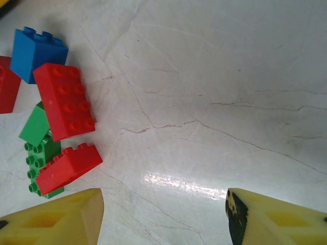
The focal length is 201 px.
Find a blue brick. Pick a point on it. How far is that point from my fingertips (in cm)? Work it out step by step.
Where the fingertips would meet: at (164, 198), depth ≈ 9.3 cm
Blue brick: at (38, 53), depth ≈ 17.1 cm
Ahead = object depth - fingertip depth = 17.1 - 9.3 = 7.8 cm
Right of the fingertips ≈ -10.7 cm
Down from the fingertips ≈ -9.5 cm
Total distance = √(ahead² + right² + down²) = √(7.8² + (-10.7)² + (-9.5)²) = 16.3 cm
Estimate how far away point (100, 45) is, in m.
0.17
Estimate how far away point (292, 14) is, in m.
0.10
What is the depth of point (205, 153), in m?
0.14
